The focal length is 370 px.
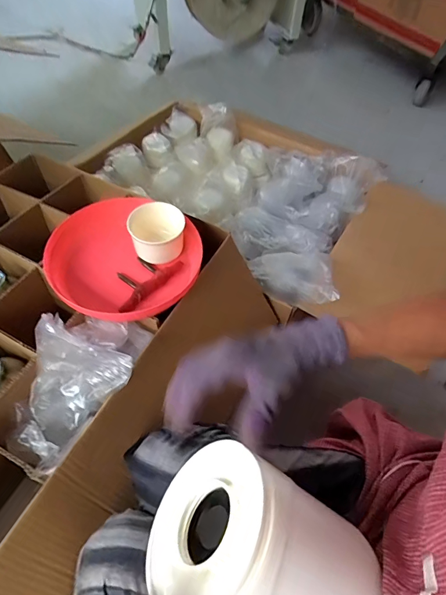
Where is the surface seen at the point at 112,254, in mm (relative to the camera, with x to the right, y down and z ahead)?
(-177, -69, 601)

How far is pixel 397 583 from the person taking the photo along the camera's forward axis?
299 millimetres

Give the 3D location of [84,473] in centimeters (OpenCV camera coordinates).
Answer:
(-16.6, 21.1, 44.9)

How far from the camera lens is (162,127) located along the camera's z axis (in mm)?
1169

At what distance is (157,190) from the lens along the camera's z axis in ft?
3.302

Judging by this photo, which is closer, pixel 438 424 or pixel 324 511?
pixel 324 511

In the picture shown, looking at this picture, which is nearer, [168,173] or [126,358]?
[126,358]

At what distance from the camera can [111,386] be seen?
0.469 meters

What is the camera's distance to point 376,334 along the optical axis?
0.376 meters

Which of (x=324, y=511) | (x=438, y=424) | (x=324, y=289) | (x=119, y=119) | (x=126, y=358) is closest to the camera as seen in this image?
(x=324, y=511)

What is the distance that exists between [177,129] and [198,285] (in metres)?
0.698

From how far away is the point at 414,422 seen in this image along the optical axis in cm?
97.8

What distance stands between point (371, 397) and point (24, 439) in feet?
2.787

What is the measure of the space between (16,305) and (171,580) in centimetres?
43.7

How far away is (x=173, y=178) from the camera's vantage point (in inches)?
41.36

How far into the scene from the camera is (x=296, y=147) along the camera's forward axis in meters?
1.103

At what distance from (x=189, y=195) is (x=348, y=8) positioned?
6.358 ft

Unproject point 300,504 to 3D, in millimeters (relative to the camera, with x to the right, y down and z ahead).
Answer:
(65, 174, 315)

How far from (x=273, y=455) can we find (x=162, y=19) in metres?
2.112

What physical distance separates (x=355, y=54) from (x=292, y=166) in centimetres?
139.6

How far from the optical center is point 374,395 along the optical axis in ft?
3.277

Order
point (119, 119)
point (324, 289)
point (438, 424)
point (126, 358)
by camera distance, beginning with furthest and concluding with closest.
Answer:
point (119, 119)
point (438, 424)
point (324, 289)
point (126, 358)

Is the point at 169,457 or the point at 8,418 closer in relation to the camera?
the point at 169,457
